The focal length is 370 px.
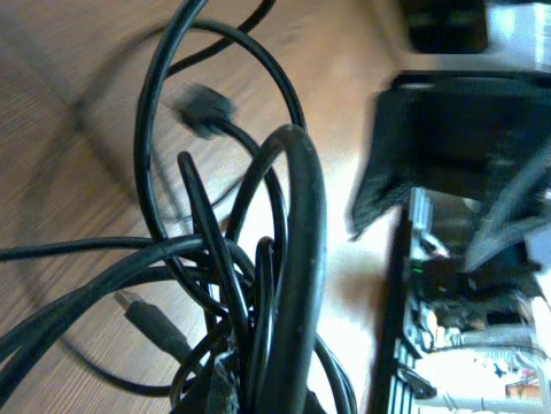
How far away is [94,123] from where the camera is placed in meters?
0.240

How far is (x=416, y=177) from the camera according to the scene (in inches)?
9.08

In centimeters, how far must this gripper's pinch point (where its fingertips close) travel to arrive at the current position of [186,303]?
17.9

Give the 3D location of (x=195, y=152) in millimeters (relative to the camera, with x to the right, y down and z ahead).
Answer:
(-65, -44, 301)

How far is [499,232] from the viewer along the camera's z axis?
16.8 centimetres

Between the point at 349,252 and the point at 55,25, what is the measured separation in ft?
1.194

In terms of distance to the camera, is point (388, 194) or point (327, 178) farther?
point (327, 178)

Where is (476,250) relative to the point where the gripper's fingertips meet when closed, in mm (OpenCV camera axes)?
(89, -16, 63)

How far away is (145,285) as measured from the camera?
0.787 feet

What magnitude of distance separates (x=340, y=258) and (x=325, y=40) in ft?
1.067

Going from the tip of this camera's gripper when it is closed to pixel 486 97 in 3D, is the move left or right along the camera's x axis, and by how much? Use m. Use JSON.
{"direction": "right", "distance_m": 0.107}

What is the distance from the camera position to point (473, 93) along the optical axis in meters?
0.186

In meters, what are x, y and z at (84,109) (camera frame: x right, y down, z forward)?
(-0.124, -0.063, 0.236)

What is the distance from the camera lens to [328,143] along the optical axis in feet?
1.580

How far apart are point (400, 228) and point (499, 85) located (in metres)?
0.420

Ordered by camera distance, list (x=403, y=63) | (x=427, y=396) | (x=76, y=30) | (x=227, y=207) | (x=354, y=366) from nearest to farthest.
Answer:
(x=76, y=30) → (x=227, y=207) → (x=354, y=366) → (x=427, y=396) → (x=403, y=63)

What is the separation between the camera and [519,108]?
17.8cm

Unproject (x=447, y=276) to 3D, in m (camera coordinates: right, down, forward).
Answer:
(0.221, 0.090, 0.488)

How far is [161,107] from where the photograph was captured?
0.936 feet

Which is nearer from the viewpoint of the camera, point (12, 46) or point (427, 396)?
point (12, 46)

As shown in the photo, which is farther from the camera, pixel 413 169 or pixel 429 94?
pixel 413 169

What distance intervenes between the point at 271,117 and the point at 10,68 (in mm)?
240

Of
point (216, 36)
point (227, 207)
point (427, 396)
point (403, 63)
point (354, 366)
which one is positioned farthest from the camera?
point (403, 63)

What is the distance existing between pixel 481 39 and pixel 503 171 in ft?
0.213

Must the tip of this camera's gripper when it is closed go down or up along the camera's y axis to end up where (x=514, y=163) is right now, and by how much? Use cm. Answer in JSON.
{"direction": "up", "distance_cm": 5.2}

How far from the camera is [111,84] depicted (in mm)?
257

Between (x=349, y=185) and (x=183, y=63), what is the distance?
272 mm
